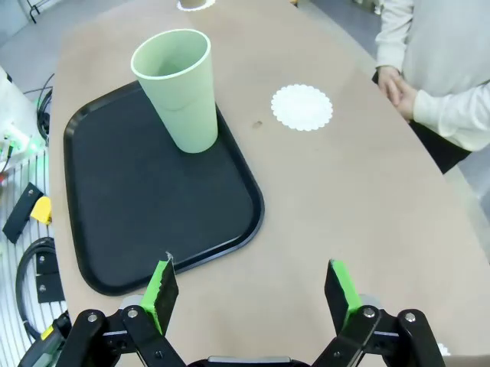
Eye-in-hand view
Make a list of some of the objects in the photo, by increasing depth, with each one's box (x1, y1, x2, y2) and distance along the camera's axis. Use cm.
light green cup: [131, 29, 217, 153]; 31.3 cm
black tray: [64, 82, 264, 295]; 36.4 cm
white paper doily: [271, 84, 333, 131]; 42.0 cm

